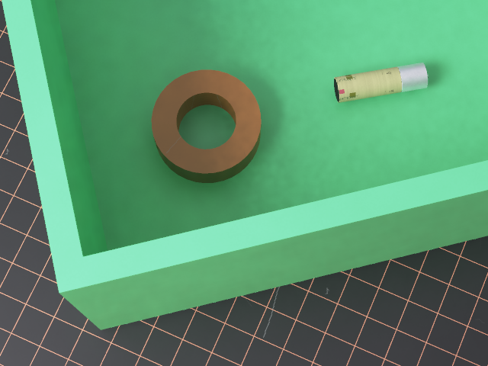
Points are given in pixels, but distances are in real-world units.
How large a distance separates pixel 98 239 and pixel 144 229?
0.04 meters

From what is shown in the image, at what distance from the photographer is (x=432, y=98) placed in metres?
0.56

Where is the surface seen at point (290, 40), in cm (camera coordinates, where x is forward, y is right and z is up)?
(56.5, 2.7, 8.1)

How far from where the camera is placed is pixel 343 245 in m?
0.46

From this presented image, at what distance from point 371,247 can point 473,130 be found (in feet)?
0.36

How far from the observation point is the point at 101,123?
55.2 cm

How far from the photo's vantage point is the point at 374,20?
0.57 metres

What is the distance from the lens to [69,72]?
55.8 centimetres

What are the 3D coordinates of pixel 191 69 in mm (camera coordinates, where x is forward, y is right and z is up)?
(561, -30, 64)

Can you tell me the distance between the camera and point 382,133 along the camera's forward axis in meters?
0.55

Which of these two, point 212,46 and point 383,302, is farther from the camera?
point 212,46

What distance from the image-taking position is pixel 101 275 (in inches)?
16.17

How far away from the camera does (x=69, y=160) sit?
1.476 feet

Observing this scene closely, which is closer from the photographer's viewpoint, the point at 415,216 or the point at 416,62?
the point at 415,216

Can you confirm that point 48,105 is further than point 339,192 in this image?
No

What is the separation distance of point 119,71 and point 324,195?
0.14 meters

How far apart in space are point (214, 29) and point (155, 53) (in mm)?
37
